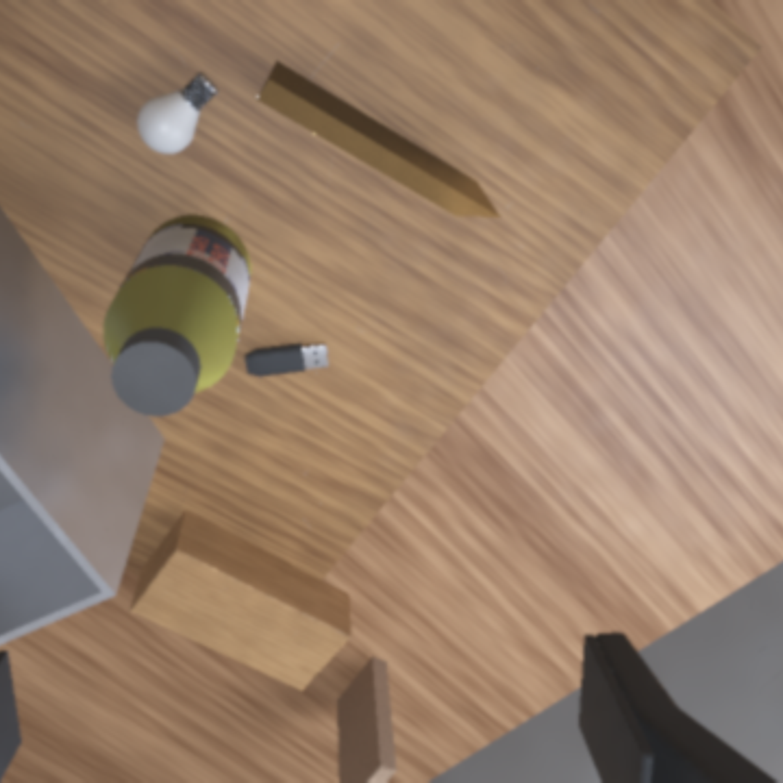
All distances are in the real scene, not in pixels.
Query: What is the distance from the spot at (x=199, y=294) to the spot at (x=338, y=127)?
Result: 8.7 cm.
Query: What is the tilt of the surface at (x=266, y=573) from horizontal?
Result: 90 deg.
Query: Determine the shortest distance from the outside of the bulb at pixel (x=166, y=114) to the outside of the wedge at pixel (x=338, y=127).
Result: 1.7 cm.
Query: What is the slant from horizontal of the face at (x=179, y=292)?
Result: 62 deg.
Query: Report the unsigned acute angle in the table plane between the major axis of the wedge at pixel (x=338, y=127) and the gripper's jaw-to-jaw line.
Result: 31 deg.
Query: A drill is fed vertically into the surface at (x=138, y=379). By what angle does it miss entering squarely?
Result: 0 deg.
